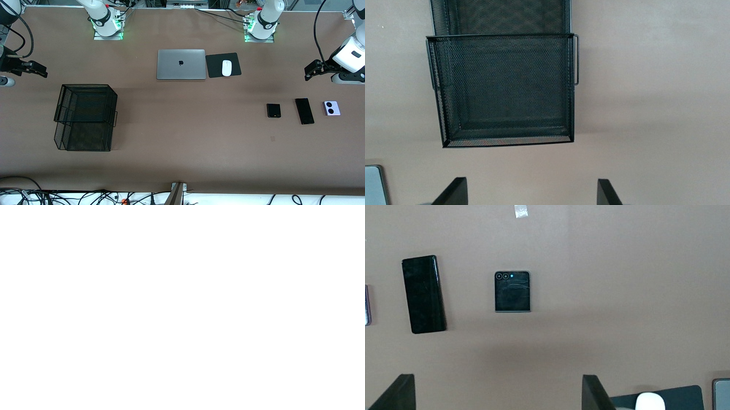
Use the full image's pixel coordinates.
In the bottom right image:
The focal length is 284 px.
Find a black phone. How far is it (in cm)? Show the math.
Pixel: (513, 290)
Edges: (511, 271), (513, 312)
Size in pixels = sqrt((513 - 511)**2 + (312 - 271)**2) = 41 px
Physical size ~ 8.1 cm
Distance = focal length * physical size / size in pixels = 284 * 8.1 / 41 = 56.1 cm
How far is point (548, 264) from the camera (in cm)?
56.5
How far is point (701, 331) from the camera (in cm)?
55.8
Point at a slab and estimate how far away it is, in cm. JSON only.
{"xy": [424, 293], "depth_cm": 57.7}
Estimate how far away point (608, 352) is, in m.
0.571
